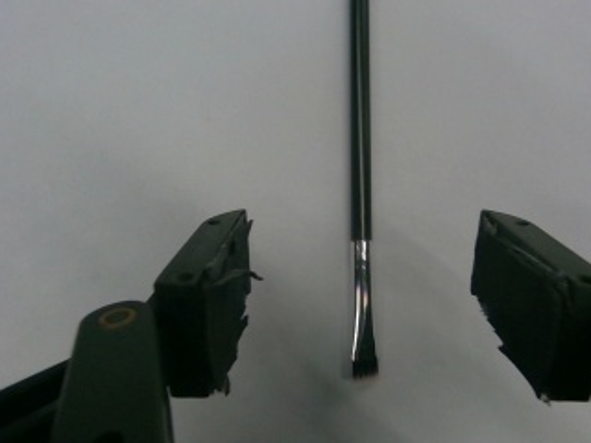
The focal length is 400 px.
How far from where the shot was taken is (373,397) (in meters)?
0.14

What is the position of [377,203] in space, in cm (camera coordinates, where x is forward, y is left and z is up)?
(14.3, -3.0, 0.6)

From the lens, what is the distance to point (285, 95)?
14.9 centimetres

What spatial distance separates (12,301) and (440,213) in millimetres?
158

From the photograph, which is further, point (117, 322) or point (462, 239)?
point (462, 239)

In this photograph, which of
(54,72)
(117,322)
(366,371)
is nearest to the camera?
(117,322)

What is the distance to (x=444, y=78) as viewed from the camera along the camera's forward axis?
144 mm

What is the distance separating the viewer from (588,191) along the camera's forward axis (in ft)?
0.45

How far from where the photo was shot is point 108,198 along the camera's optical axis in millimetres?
152

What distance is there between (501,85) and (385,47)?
4.5 cm

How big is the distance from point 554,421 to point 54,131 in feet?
0.68

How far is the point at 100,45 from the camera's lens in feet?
0.52

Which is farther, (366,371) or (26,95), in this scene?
(26,95)

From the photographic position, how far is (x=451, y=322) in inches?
5.40

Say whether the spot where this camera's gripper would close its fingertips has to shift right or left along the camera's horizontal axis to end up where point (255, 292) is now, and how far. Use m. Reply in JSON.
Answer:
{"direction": "left", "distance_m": 0.031}

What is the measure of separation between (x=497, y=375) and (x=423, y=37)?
0.410ft

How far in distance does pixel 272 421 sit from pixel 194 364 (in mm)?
81

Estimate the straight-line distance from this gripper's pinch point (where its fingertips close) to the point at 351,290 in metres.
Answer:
0.04

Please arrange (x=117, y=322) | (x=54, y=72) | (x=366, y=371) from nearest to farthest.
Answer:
1. (x=117, y=322)
2. (x=366, y=371)
3. (x=54, y=72)

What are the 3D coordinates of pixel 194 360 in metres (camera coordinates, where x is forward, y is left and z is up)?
(0.072, 0.018, -0.025)

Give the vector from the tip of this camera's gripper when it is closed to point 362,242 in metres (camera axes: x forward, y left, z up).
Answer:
(0.030, -0.007, -0.001)

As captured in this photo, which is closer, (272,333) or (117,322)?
(117,322)

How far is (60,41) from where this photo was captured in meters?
0.16

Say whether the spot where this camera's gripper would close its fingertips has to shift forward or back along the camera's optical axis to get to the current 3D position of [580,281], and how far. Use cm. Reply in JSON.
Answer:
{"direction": "back", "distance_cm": 4.8}

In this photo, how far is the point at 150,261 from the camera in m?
0.15

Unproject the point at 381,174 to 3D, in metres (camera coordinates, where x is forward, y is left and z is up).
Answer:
(0.144, -0.031, 0.017)

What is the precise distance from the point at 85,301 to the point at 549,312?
146mm
